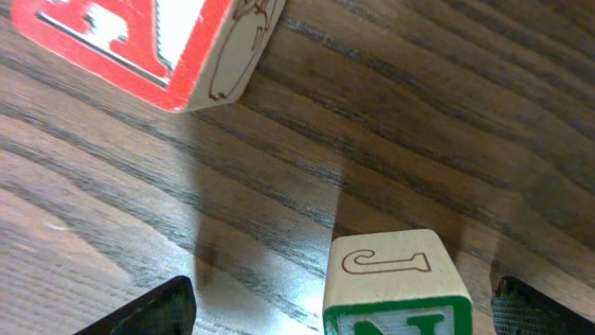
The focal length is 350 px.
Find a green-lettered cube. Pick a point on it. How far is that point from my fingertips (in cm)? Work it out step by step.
Where the fingertips would meet: pixel (337, 296), depth ≈ 9.5 cm
Green-lettered cube: pixel (398, 303), depth ≈ 6.6 cm
Ahead = object depth - fingertip depth = 6.6 - 9.5 = -2.9 cm
Right of the fingertips ≈ 1.2 cm
Down from the fingertips ≈ -0.9 cm
Total distance = √(ahead² + right² + down²) = √((-2.9)² + 1.2² + (-0.9)²) = 3.3 cm
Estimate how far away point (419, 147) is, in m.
0.088
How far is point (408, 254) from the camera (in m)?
0.081
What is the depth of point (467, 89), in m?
0.084
